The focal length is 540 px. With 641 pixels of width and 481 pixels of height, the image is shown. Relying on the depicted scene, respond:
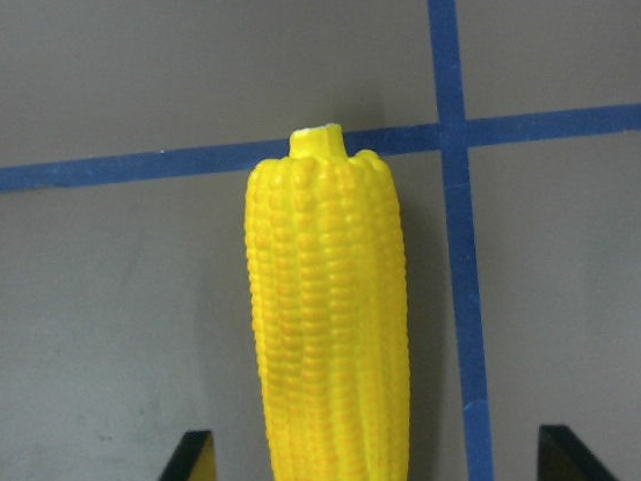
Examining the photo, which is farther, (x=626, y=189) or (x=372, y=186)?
(x=626, y=189)

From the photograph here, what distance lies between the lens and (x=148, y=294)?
0.679 feet

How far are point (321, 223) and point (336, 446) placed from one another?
69mm

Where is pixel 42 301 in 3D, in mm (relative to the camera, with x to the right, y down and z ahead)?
(-107, 24, 208)

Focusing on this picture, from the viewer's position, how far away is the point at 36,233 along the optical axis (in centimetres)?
20.6

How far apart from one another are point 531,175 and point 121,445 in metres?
0.189

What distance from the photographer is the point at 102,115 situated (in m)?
0.202

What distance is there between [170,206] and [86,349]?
0.065 m

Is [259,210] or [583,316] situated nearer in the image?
[259,210]

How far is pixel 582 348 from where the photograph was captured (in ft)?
0.666

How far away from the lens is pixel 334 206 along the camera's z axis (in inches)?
6.25

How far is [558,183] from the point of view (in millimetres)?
199

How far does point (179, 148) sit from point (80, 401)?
106mm

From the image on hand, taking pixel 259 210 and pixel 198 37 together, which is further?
pixel 198 37

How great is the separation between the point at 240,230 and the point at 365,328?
67 mm

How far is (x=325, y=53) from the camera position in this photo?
197 millimetres

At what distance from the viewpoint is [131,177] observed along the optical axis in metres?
0.203

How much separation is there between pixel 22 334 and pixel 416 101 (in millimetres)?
175

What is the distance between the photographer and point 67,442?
0.213 m

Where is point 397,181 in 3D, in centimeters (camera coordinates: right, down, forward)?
(2.8, -2.2, 20.0)

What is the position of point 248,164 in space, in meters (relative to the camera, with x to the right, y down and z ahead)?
(-0.027, -0.029, 0.202)
